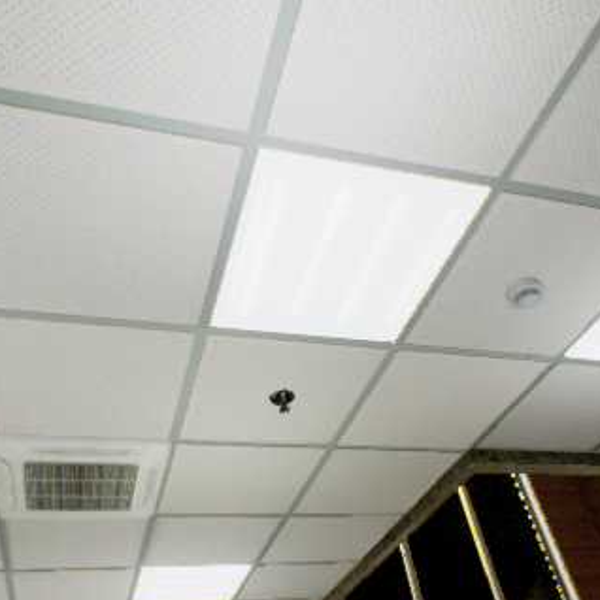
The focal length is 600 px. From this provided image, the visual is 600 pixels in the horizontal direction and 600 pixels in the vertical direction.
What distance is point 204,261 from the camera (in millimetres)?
2500

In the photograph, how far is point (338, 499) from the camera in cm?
436

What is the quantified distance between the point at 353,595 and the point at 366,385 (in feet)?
20.7

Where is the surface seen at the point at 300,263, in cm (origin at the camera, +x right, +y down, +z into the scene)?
(0, -15, 259)

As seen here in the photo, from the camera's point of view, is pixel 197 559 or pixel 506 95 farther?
pixel 197 559

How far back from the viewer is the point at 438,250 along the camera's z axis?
266cm

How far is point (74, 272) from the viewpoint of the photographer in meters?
2.43

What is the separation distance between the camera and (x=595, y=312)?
316 cm

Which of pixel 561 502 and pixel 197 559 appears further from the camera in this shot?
pixel 561 502

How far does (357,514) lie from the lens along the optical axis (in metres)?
4.64

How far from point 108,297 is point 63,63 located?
3.29 feet

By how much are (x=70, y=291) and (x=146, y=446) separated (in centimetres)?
126

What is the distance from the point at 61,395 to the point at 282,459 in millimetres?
1469

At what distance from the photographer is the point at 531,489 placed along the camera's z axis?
1047cm

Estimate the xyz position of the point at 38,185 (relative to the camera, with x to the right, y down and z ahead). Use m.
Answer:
(-0.92, -0.39, 2.13)

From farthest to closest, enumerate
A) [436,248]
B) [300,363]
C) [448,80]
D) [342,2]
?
[300,363] > [436,248] > [448,80] > [342,2]

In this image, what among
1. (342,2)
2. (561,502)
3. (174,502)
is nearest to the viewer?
(342,2)

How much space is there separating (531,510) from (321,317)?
918 cm

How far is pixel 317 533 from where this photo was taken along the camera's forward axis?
15.7ft

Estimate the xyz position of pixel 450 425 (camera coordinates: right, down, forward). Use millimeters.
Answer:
(940, 807, 3799)

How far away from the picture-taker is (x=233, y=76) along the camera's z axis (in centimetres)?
196

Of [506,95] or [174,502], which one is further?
[174,502]

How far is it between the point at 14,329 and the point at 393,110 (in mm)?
1822
